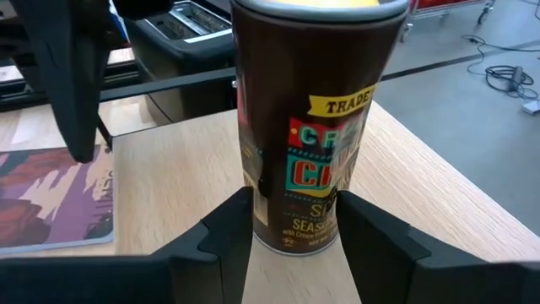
Straight-line range from the fingertips to the can at pixel (314, 47): 6.3 cm.
